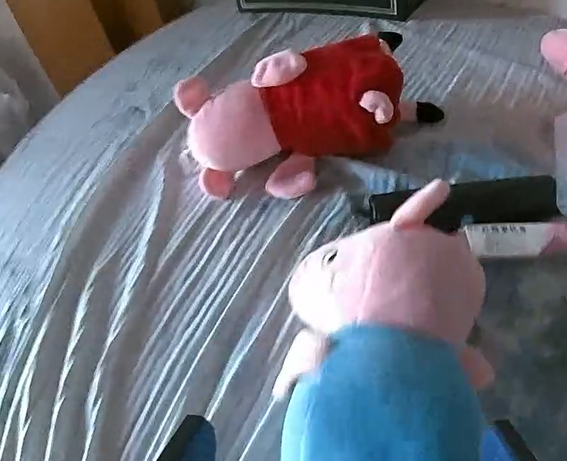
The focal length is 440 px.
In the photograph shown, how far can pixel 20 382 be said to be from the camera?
10.76 inches

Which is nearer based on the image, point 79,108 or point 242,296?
point 242,296

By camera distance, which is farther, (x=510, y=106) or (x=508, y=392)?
(x=510, y=106)

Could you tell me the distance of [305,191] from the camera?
30.8cm

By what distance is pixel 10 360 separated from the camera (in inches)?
11.35

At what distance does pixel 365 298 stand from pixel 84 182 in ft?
1.053

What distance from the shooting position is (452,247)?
19.7 cm

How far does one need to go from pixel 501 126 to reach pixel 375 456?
304 mm

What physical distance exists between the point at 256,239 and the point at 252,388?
10.5cm

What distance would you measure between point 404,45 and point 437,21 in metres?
0.084

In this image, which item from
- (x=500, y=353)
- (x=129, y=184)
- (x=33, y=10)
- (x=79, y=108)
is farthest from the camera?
(x=33, y=10)

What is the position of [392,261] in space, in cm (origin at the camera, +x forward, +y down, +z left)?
(18.9, 1.3, -4.8)

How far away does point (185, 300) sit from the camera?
0.284 m

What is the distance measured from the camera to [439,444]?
13.1 centimetres

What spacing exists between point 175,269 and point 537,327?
0.242 metres

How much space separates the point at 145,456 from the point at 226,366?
7.5 centimetres

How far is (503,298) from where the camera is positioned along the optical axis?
238mm

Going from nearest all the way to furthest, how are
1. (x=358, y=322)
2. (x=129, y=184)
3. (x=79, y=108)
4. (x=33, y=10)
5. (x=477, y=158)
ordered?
(x=358, y=322) < (x=477, y=158) < (x=129, y=184) < (x=79, y=108) < (x=33, y=10)

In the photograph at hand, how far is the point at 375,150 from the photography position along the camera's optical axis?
0.334 meters

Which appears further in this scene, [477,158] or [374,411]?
[477,158]

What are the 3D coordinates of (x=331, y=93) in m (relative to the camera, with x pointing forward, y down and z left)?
(0.268, -0.088, -0.028)

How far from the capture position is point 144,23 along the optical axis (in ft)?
2.257

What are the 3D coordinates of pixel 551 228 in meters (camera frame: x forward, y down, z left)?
(0.235, -0.007, -0.165)
